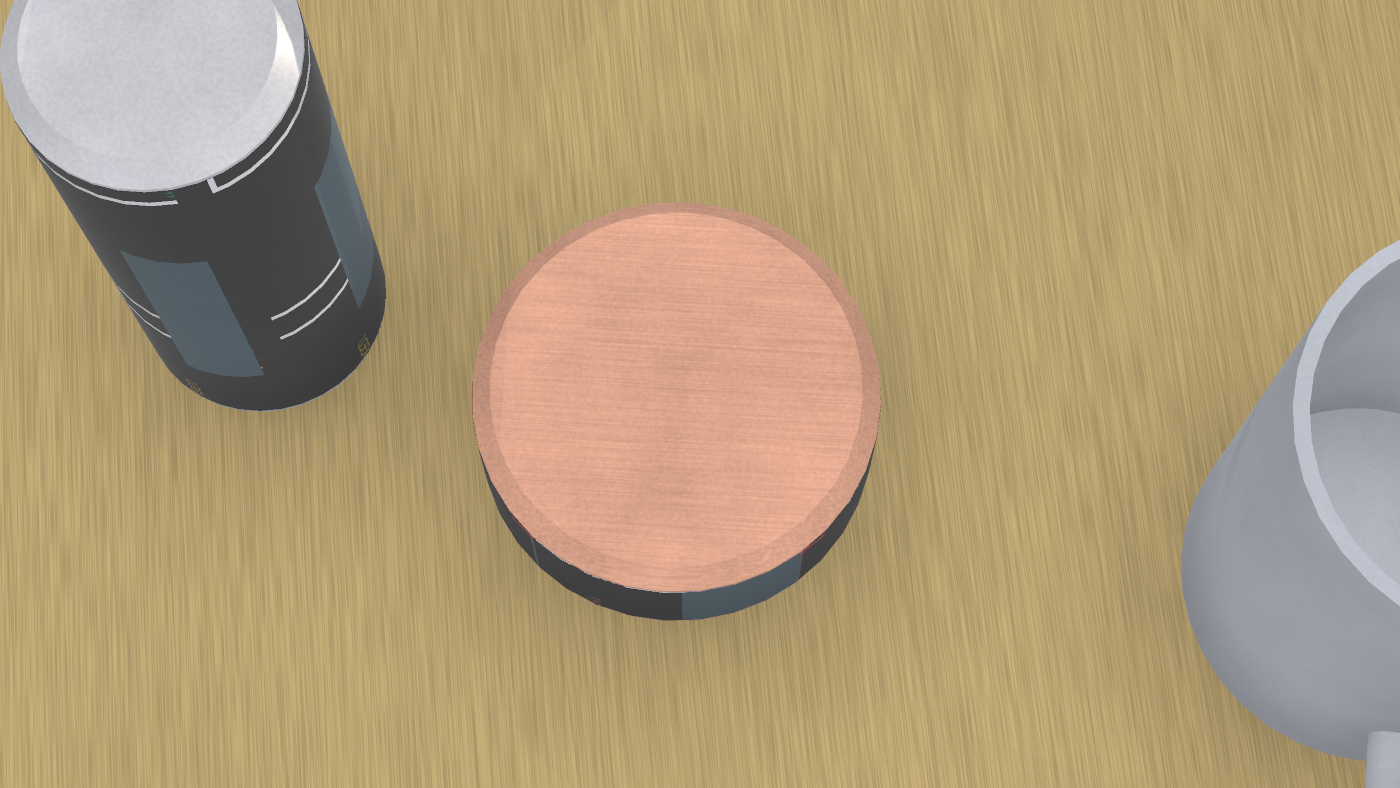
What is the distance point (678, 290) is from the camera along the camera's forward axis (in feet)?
1.756

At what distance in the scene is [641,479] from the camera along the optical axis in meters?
0.523

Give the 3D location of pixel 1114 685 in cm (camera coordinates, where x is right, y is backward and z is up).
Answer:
(8.8, -54.5, -6.2)

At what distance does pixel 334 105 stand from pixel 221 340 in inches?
3.61

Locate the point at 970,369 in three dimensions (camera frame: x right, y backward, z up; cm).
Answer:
(6.0, -56.7, 0.5)

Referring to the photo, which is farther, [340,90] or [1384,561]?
[340,90]

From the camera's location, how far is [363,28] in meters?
0.592

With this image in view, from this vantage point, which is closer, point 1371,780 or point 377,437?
point 1371,780

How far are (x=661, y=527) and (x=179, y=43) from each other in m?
0.142

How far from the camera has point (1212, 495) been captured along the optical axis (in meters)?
0.525

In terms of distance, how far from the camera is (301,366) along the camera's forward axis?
539mm

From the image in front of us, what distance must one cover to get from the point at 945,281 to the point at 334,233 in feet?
0.477

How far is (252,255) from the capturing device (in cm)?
47.8

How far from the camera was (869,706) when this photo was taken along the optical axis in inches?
21.41

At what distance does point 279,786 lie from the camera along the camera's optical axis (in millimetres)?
538

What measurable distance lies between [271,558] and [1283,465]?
22.0 centimetres

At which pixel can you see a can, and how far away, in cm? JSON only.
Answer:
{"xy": [205, 185], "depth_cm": 44.3}

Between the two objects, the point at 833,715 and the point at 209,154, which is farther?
the point at 833,715
